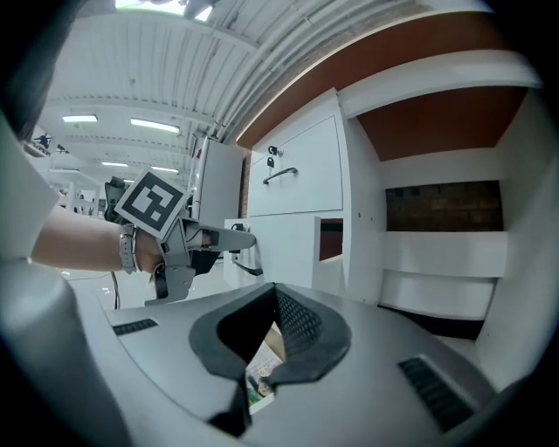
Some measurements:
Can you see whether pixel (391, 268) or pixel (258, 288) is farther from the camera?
pixel (391, 268)
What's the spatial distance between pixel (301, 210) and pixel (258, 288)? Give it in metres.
0.175
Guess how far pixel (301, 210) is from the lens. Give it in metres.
0.244
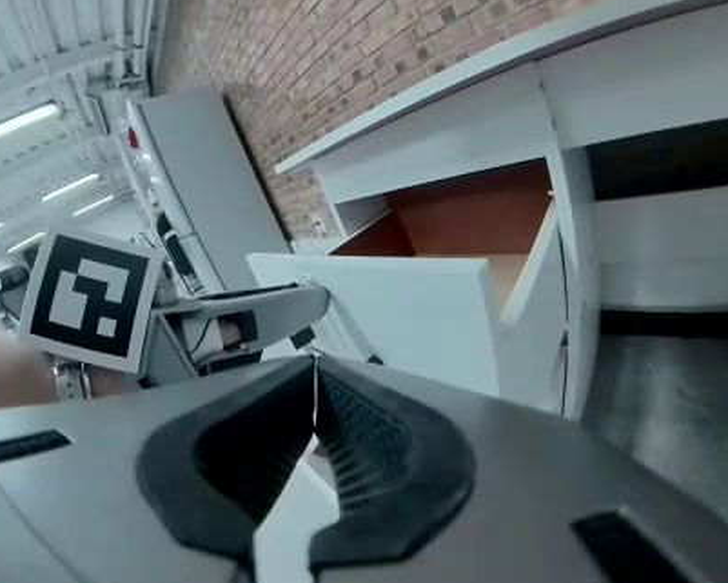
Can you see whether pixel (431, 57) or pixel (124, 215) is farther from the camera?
pixel (124, 215)
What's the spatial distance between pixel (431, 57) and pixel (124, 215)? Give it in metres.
5.796
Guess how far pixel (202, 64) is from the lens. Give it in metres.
1.240
